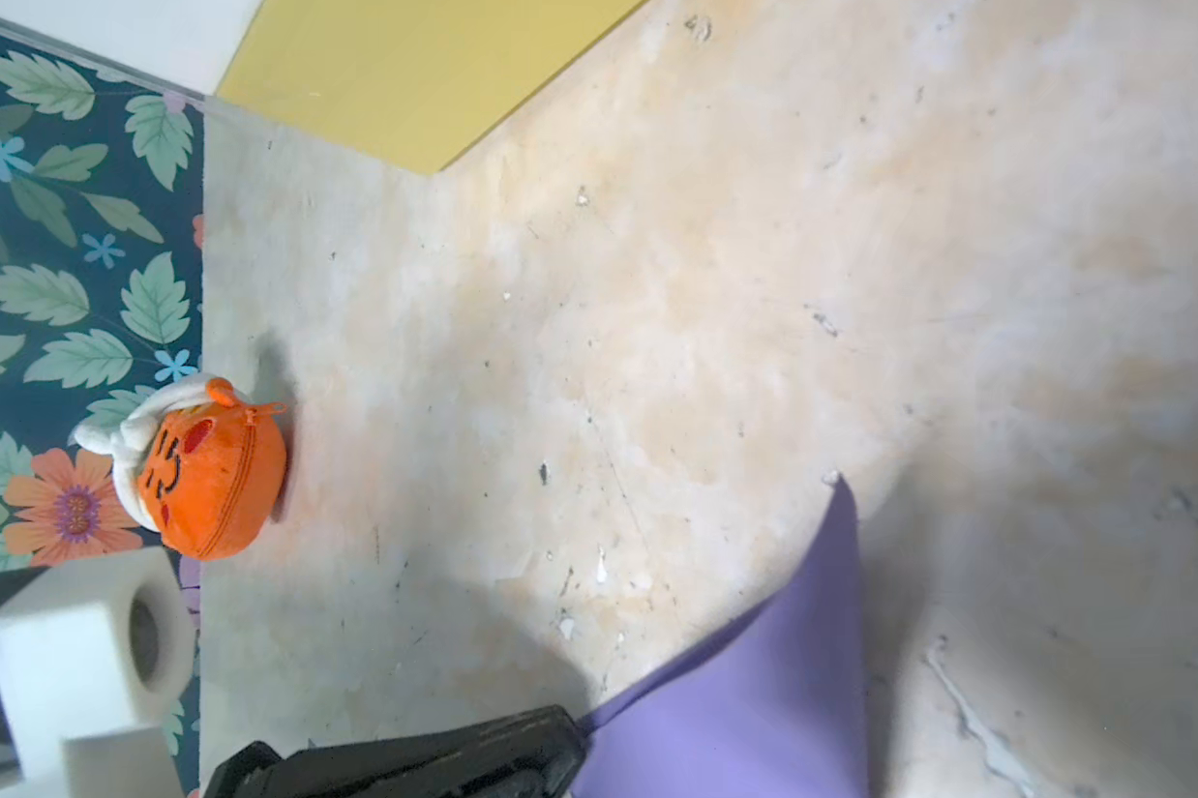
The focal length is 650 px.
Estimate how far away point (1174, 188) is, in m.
0.10
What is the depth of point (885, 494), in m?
0.13
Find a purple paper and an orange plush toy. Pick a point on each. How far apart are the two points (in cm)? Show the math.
Purple paper: pixel (734, 737), depth ≈ 15.5 cm
Orange plush toy: pixel (199, 447), depth ≈ 34.8 cm
Offset in the image plane ≈ 27.8 cm
Depth offset = 34.8 − 15.5 = 19.3 cm
Total distance = √(offset in the image plane² + depth offset²) = √(27.8² + 19.3²) = 33.8 cm
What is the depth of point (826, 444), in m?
0.14
